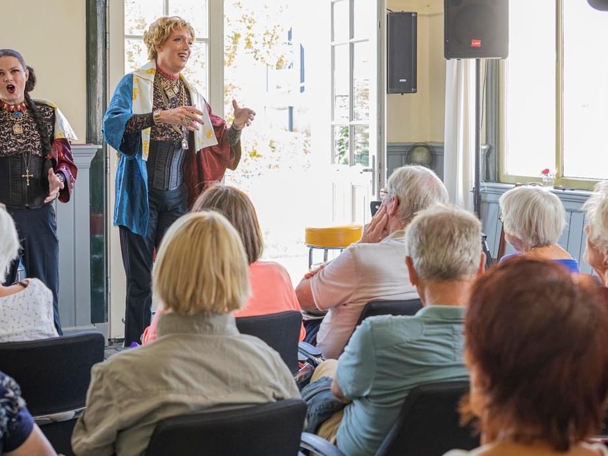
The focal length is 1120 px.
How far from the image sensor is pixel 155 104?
5.87 m

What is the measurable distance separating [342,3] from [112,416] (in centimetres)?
615

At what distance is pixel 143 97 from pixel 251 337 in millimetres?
3556

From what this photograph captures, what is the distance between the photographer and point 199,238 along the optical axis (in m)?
2.49

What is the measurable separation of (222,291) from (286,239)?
32.2 feet

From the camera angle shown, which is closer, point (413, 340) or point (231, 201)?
point (413, 340)

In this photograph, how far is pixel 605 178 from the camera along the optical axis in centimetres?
721

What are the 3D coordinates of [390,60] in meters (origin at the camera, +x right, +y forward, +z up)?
(0.61, 7.93, 1.17)

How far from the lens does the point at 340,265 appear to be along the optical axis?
377 centimetres

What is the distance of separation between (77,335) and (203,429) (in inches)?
43.6

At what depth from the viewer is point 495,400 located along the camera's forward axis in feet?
4.62

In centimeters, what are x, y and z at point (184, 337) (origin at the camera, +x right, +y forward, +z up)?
(-25, 238, -23)

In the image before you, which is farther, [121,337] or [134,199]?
[121,337]

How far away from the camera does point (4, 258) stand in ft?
10.6

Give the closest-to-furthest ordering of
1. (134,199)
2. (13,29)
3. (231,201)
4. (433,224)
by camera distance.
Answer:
(433,224) → (231,201) → (134,199) → (13,29)

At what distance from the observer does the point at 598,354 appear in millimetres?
1411

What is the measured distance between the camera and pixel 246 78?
12.2 m

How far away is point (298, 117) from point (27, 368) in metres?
8.91

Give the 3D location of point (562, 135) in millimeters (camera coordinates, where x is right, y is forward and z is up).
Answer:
(1773, 7633, 636)

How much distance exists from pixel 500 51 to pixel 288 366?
4591 mm

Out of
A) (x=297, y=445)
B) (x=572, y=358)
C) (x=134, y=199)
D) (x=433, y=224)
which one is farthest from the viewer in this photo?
(x=134, y=199)

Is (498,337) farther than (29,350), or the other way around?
(29,350)

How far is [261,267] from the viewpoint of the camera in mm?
3672
